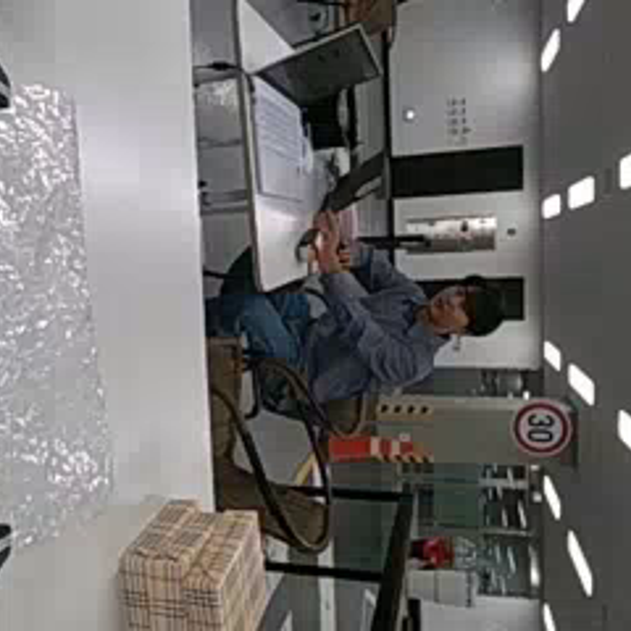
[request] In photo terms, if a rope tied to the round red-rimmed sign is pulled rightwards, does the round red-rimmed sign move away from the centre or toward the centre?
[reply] Away from the centre
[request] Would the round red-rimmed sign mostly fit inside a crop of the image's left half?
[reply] No
